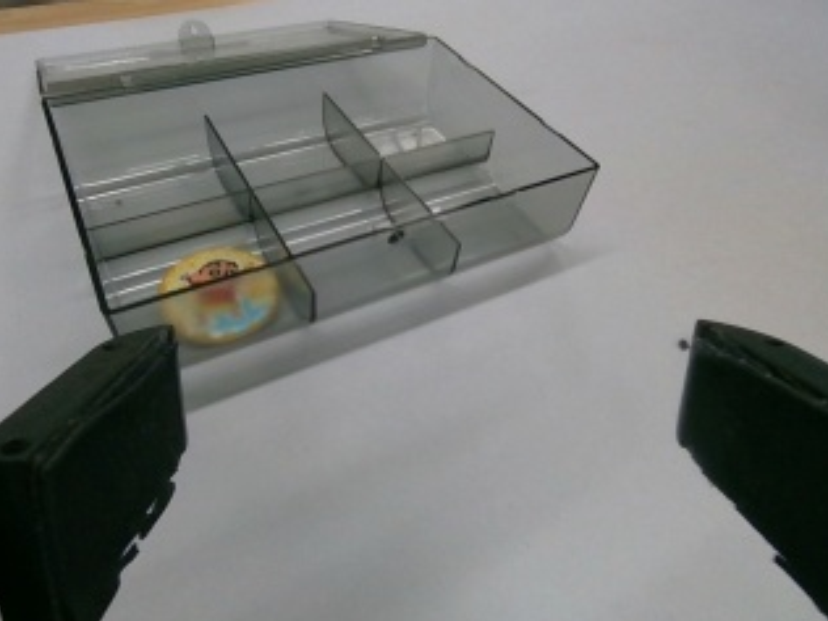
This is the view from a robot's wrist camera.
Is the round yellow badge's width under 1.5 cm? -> no
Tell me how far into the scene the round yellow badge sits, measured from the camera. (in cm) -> approx. 18.2 cm
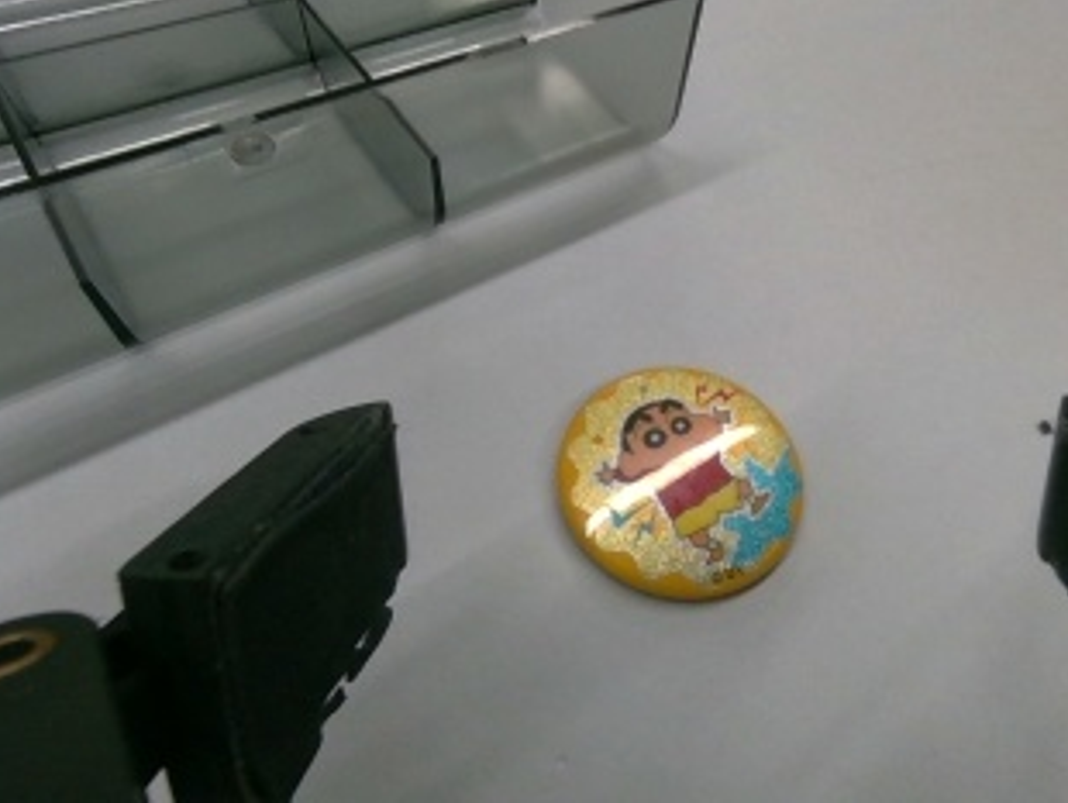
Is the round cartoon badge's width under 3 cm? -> no
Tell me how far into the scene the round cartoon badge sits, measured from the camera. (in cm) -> approx. 13.3 cm
